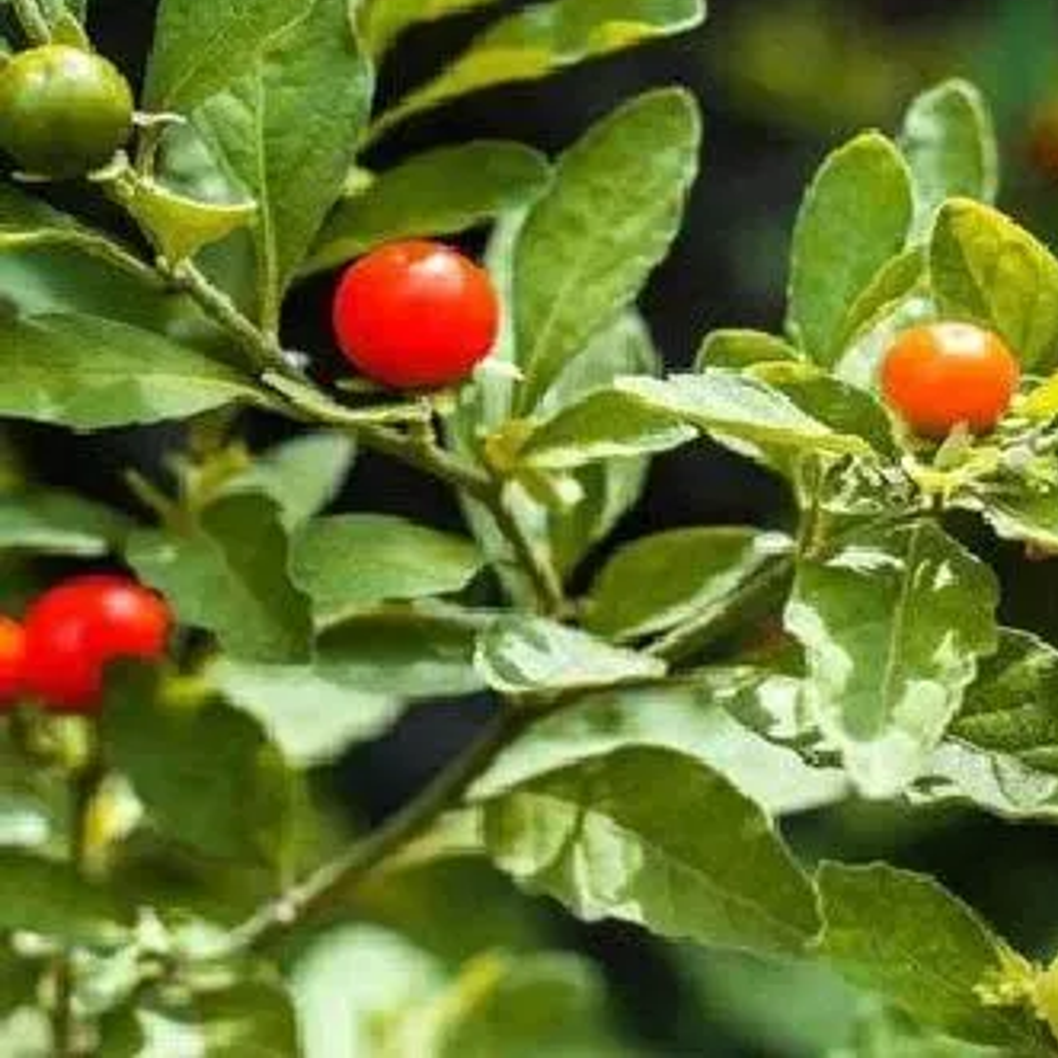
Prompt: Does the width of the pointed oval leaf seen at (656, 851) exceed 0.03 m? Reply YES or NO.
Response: NO.

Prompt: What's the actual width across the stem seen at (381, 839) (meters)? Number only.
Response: 0.003

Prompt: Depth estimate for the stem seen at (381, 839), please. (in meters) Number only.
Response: 0.443

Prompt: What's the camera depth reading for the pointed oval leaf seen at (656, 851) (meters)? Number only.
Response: 0.413

